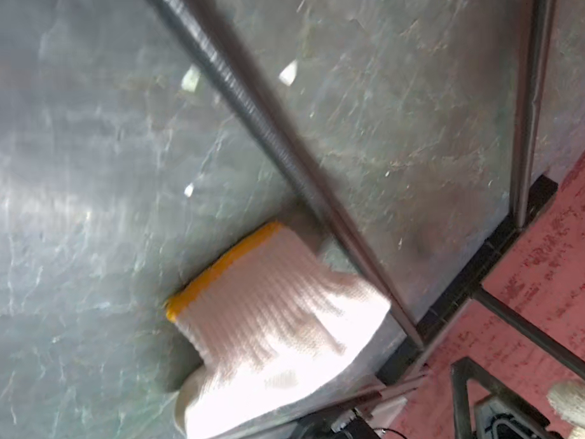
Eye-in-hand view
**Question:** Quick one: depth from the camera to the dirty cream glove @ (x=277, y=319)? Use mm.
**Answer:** Approx. 205 millimetres.

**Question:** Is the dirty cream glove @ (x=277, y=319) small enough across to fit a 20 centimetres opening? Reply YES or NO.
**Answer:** YES.

